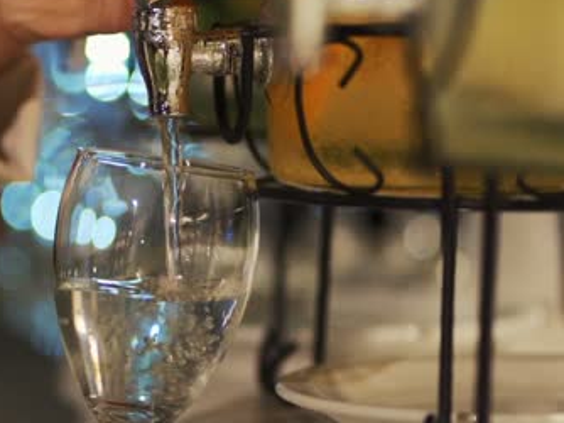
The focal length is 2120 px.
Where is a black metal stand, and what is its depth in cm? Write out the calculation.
Position in the image: (277, 310)
Edges: (271, 391), (287, 205)
Size in pixels = sqrt((287 - 271)**2 + (391 - 205)**2) = 187 px
Real size ~ 7.5 cm
Distance = focal length * real size / size in pixels = 2120 * 7.5 / 187 = 85.0 cm
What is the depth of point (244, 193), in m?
0.68
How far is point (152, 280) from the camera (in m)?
0.67
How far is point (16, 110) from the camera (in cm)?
87.9
